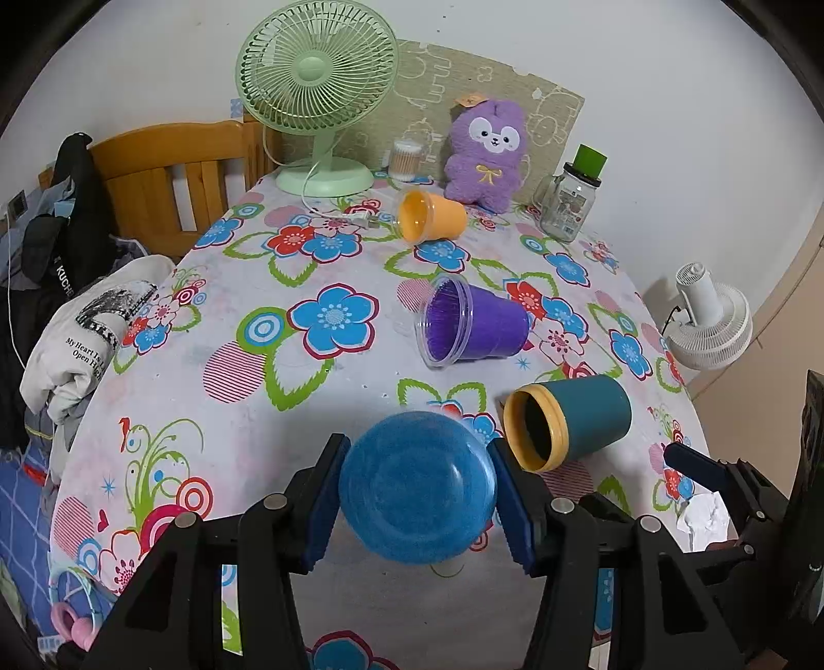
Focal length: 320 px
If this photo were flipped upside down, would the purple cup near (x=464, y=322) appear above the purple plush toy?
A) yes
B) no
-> A)
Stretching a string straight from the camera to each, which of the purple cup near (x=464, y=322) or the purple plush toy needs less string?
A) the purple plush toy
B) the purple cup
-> B)
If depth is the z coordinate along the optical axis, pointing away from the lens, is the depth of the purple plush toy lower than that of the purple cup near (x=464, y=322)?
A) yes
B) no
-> B)
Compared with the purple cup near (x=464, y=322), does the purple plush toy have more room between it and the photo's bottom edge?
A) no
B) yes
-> B)
